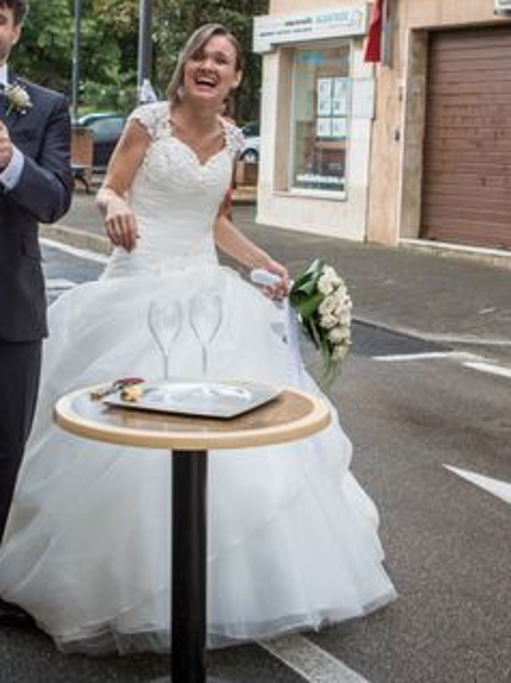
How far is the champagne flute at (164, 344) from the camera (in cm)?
401.6
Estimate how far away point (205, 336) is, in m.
4.059
